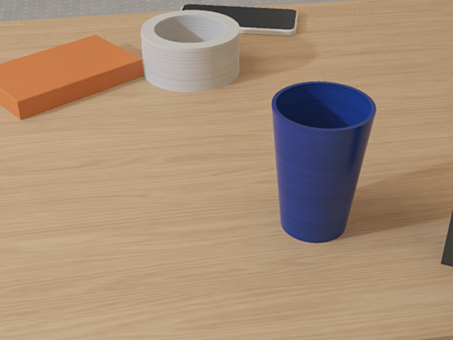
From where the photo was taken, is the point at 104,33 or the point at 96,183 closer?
the point at 96,183

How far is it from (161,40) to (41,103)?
13.4 cm

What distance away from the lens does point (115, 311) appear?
1.535 ft

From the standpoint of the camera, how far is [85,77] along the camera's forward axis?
0.708m

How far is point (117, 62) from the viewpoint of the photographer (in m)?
0.737

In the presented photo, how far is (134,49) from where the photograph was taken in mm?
814

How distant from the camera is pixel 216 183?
1.937ft

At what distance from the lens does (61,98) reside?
2.289 feet

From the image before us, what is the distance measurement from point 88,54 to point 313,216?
0.355m

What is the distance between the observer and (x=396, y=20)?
0.890 metres

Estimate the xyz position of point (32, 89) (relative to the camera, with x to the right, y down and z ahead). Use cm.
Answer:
(-18.6, -7.7, 68.6)

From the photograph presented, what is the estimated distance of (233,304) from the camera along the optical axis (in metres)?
0.473

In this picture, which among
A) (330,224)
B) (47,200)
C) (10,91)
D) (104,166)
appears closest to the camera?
(330,224)

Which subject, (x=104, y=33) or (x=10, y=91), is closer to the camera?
(x=10, y=91)

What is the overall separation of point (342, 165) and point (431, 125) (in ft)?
0.734

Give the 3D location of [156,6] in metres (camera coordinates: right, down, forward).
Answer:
(-0.290, -0.678, 2.969)

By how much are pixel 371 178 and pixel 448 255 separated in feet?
0.378
